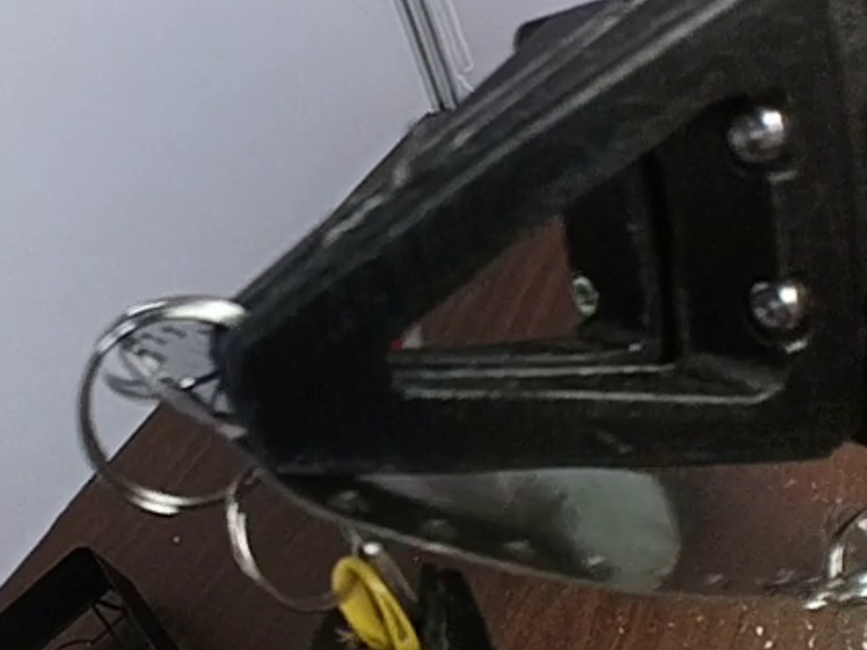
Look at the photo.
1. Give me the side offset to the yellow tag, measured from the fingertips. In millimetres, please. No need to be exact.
left by 4mm
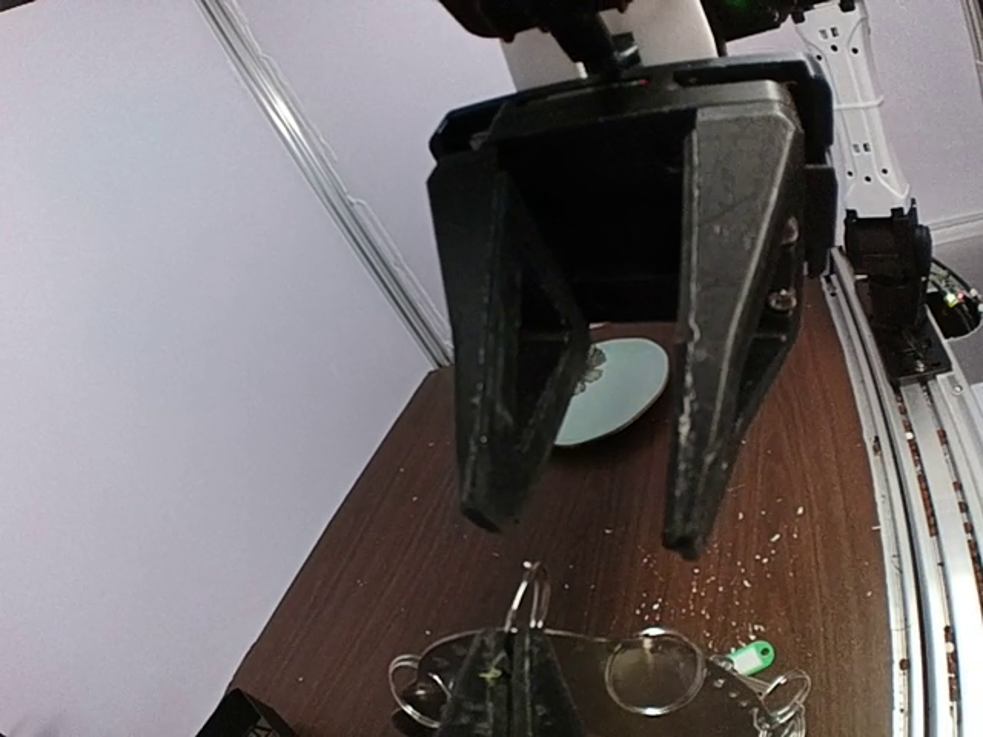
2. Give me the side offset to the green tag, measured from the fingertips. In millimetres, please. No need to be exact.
right by 170mm
